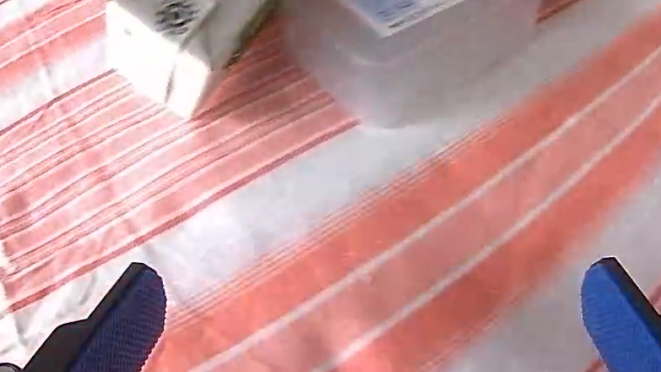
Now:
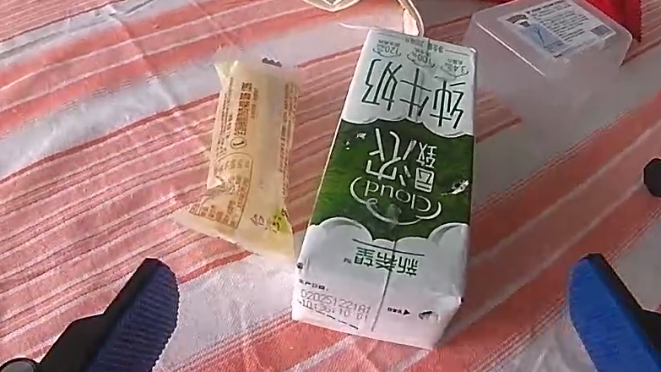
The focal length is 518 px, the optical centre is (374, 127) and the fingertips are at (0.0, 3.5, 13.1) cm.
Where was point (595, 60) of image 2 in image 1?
[481, 20]
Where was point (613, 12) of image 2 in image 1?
out of view
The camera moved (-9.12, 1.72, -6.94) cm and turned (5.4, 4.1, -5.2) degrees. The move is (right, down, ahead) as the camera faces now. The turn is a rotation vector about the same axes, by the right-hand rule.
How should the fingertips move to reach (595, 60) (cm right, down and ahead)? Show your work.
In image 1: (481, 20)
Lens distortion: too large to triangulate
Estimated depth ~ 25.7 cm
Right of the camera ~ 11.8 cm
Down from the camera ~ -3.6 cm
Offset = (right, down, depth) - fingertips = (11.8, -3.6, 25.7) - (0.0, 3.5, 13.1) = (11.8, -7.1, 12.6) cm
Is that point where the fingertips would close? no
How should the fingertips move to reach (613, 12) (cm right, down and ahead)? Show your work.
In image 1: out of view, so can't triangulate
Estimated depth ~ 29.7 cm
Right of the camera ~ 15.1 cm
Down from the camera ~ -7.3 cm
Offset = (right, down, depth) - fingertips = (15.1, -7.3, 29.7) - (0.0, 3.5, 13.1) = (15.1, -10.8, 16.6) cm
Is that point where the fingertips would close? no
